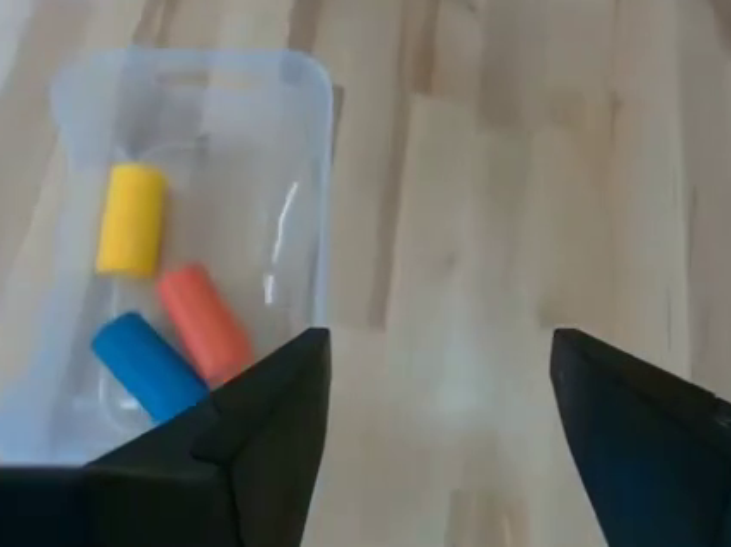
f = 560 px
- Say the depth of the yellow block.
- About 29.8 centimetres from the camera.
- The length of the yellow block is what?
- Approximately 6.0 centimetres.
